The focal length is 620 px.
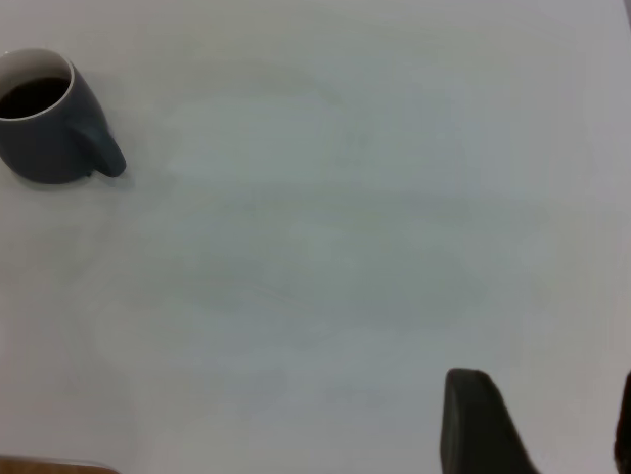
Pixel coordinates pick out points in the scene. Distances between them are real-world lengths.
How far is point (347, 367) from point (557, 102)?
335 millimetres

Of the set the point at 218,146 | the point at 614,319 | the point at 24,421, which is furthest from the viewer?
the point at 218,146

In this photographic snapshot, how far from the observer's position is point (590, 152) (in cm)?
57.7

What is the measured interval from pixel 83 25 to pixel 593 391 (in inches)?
22.45

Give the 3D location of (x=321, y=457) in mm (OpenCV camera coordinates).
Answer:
(4, 155, 439)

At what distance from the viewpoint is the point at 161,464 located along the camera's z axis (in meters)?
0.432

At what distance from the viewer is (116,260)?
19.90 inches

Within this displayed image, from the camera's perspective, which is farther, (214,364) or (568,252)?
(568,252)

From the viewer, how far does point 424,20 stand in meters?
0.650

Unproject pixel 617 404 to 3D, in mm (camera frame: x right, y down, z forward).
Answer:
(223, 124, 467)

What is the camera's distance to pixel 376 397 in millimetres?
461

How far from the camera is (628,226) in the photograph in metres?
0.541

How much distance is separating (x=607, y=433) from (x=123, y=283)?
1.253ft

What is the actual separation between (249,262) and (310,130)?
14.6 centimetres

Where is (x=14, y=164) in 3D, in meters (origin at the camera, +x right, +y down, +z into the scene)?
(-0.240, -0.058, 0.499)

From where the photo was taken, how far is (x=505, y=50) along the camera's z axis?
634 millimetres

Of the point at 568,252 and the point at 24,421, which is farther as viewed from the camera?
the point at 568,252

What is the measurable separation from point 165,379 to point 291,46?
1.148 ft

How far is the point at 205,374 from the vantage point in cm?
46.4

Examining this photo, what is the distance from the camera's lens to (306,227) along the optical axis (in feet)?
1.730

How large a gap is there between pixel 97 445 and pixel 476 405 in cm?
39.3

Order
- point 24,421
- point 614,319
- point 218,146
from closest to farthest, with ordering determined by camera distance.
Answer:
point 24,421 → point 614,319 → point 218,146

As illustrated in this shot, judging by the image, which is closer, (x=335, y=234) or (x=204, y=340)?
(x=204, y=340)
